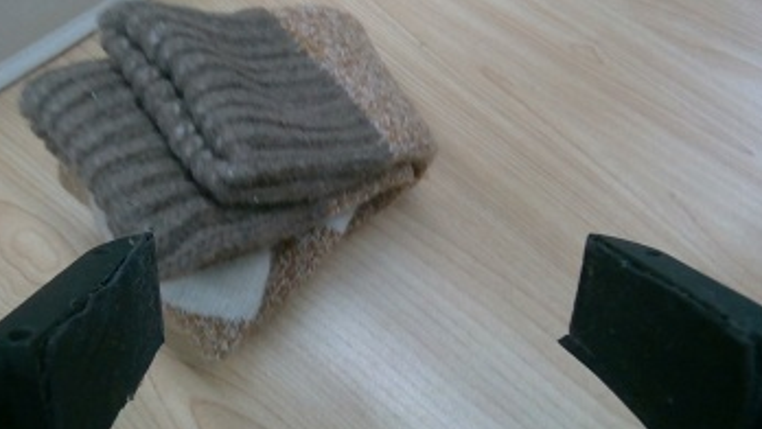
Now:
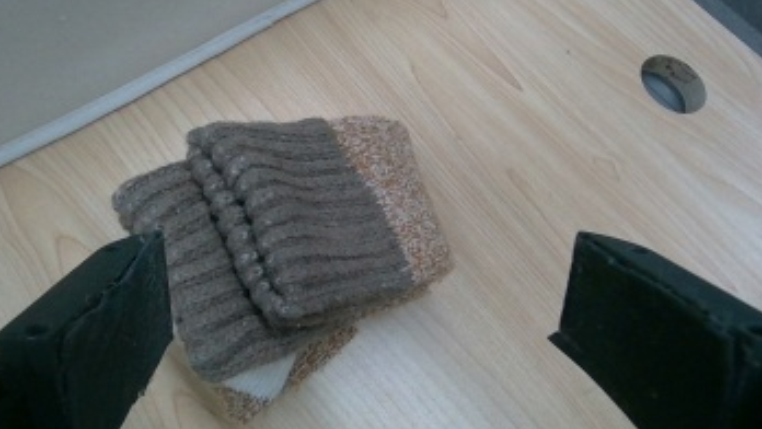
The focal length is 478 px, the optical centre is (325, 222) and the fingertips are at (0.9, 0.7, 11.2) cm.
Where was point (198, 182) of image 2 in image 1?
[117, 69]
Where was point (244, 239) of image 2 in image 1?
[176, 114]
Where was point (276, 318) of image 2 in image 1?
[225, 187]
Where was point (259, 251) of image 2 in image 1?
[195, 121]
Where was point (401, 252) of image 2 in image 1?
[372, 127]
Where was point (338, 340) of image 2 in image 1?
[318, 249]
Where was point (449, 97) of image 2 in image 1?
[405, 8]
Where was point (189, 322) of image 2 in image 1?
[118, 208]
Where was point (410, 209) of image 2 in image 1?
[376, 87]
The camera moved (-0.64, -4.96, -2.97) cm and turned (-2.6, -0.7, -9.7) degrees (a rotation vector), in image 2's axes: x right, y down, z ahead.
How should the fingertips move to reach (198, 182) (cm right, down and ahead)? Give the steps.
In image 1: (117, 69)
Lens distortion: small
Corrected for the turn = (117, 69) rotated by (2.6, 0.7, 9.7) degrees = (151, 13)
Disparity in y = 13 - 182 = -169 px
Pixels from centre = 13 - 222 = -209 px
Depth = (focal length · move down - pixels from centre · move ahead) / disparity = (478 · (-4.96) - (-209) · (-2.97)) / (-169) = (-2370.88 - 620.73) / (-169) = -2991.61 / (-169) = 17.7 cm
Right of the camera = (x - centre x) · depth / focal length = (198 - 325) · 17.7 / 478 = -4.7 cm
Down from the camera = (y - centre y) · depth / focal length = (182 - 222) · 17.7 / 478 = -1.5 cm
From the fingertips = (right, down, depth) - fingertips = (-4.7, -1.5, 17.7) - (0.9, 0.7, 11.2) = (-5.6, -2.2, 6.5) cm
Between the fingers? no
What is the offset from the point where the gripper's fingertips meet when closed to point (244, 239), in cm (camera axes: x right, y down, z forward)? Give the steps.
In image 1: (176, 114)
Lens distortion: small
Corrected for the turn = (176, 114) rotated by (2.6, 0.7, 9.7) degrees = (203, 68)
Disparity in y = 68 - 239 = -171 px
Pixels from centre = 68 - 222 = -154 px
Depth = (focal length · move down - pixels from centre · move ahead) / disparity = (478 · (-4.96) - (-154) · (-2.97)) / (-171) = (-2370.88 - 457.38) / (-171) = -2828.26 / (-171) = 16.5 cm
Right of the camera = (x - centre x) · depth / focal length = (244 - 325) · 16.5 / 478 = -2.8 cm
Down from the camera = (y - centre y) · depth / focal length = (239 - 222) · 16.5 / 478 = 0.6 cm
From the fingertips = (right, down, depth) - fingertips = (-2.8, 0.6, 16.5) - (0.9, 0.7, 11.2) = (-3.7, -0.1, 5.3) cm
Between the fingers? no
